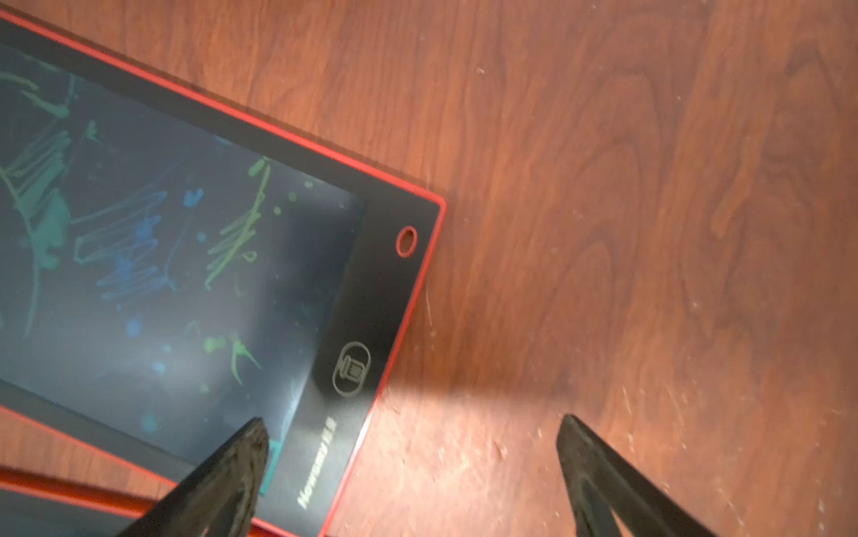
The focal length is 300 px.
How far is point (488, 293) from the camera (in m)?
0.12
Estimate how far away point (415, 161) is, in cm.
11.9
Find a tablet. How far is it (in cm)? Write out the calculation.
Pixel: (216, 258)
Edge pixels: (88, 445), (231, 108)
Size in the image = sqrt((231 - 88)^2 + (445 - 108)^2) = 366 px
Real size: about 14.3 cm
Distance = focal length * real size / size in the image = 300 * 14.3 / 366 = 11.7 cm
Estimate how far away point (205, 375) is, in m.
0.12
